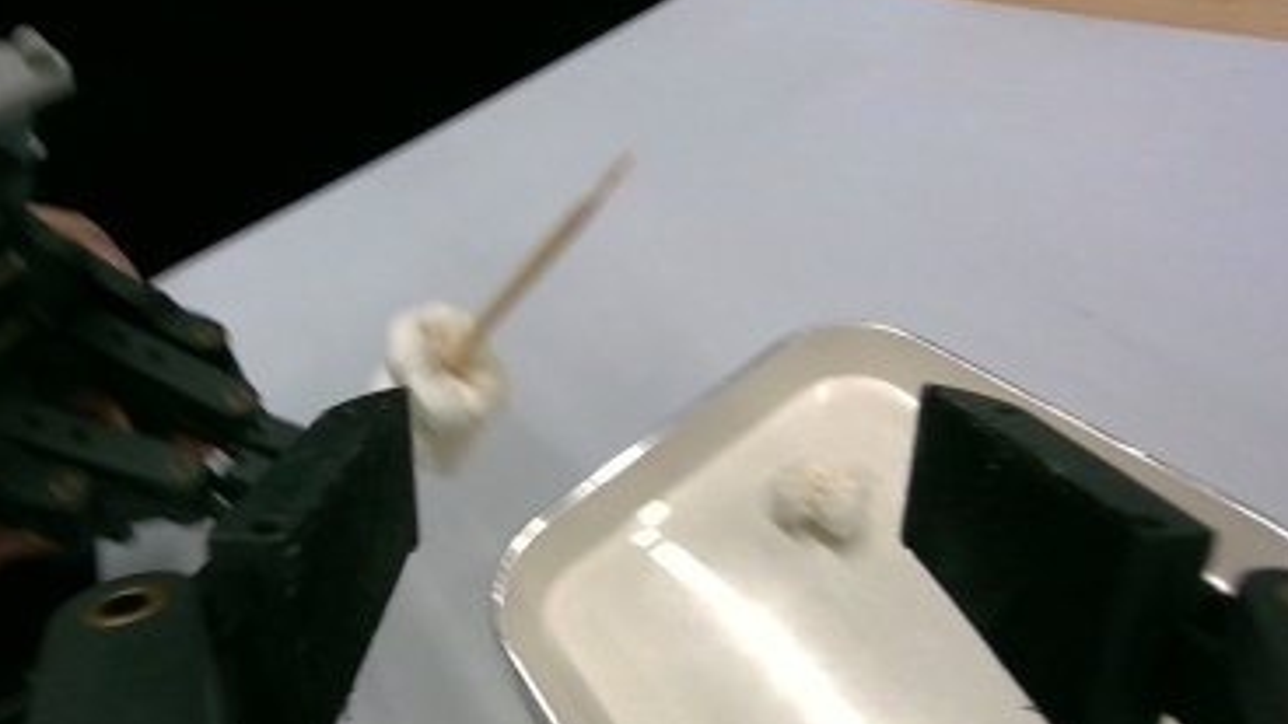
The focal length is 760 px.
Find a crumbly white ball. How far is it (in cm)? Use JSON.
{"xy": [820, 491], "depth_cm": 20.5}
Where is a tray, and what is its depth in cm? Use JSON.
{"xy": [750, 659], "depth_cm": 19.2}
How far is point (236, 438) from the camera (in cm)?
18.3
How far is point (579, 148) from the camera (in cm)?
42.3
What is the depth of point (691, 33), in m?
0.50
